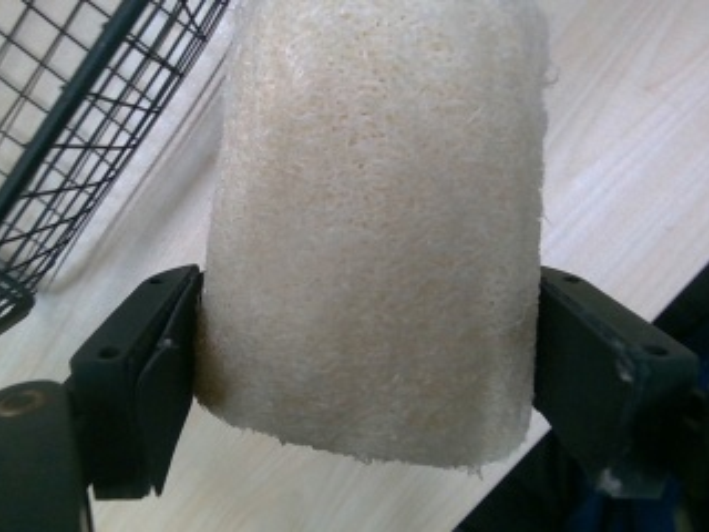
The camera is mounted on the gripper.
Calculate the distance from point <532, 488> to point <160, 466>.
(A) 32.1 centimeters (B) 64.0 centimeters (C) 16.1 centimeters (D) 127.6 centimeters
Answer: (A)
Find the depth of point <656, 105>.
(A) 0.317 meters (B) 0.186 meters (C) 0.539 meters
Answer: (B)
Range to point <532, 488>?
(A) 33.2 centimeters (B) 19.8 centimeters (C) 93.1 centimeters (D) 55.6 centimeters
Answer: (A)
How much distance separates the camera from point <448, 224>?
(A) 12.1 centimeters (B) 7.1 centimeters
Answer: (B)
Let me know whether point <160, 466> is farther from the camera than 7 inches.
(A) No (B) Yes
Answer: (A)
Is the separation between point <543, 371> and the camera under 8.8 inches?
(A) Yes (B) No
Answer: (A)
